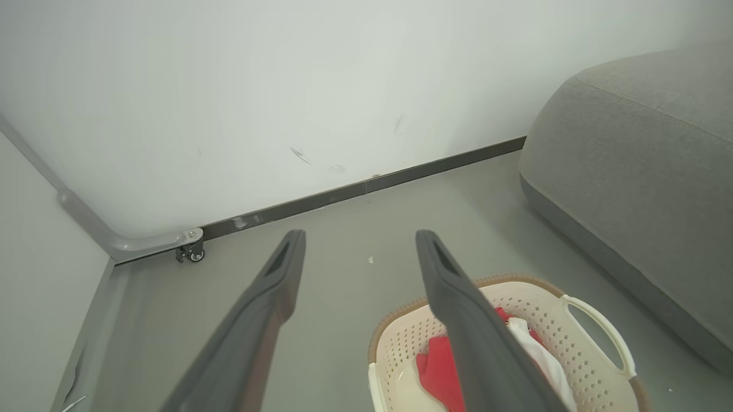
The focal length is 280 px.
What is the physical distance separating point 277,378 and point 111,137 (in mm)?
553

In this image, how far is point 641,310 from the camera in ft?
1.65

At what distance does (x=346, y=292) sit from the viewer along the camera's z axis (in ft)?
1.94

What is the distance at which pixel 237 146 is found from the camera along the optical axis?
624mm

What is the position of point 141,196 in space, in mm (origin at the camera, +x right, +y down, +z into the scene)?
(-503, -8, 614)

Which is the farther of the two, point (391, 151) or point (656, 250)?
point (391, 151)

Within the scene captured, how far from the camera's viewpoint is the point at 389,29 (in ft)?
1.88

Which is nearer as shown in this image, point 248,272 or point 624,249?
point 624,249

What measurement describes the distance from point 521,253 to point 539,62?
1.706ft

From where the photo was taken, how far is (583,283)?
557mm

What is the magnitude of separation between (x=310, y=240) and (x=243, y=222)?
196 mm

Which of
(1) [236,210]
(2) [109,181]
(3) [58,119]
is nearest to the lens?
(3) [58,119]

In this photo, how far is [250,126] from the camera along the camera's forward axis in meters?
0.61

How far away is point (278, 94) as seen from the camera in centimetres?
58.3

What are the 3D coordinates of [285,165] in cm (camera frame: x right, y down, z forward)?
(-19.7, -8.4, 69.1)

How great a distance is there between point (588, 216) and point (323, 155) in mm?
572

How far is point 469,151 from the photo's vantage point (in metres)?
0.86

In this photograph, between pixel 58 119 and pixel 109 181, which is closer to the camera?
pixel 58 119

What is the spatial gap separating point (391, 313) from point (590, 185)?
415 mm

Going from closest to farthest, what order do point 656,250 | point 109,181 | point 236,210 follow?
point 656,250 < point 109,181 < point 236,210

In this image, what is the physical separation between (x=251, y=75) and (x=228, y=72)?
0.136 ft

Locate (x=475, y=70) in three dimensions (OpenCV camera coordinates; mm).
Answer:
(275, -326, 694)

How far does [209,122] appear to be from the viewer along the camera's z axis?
0.57 m
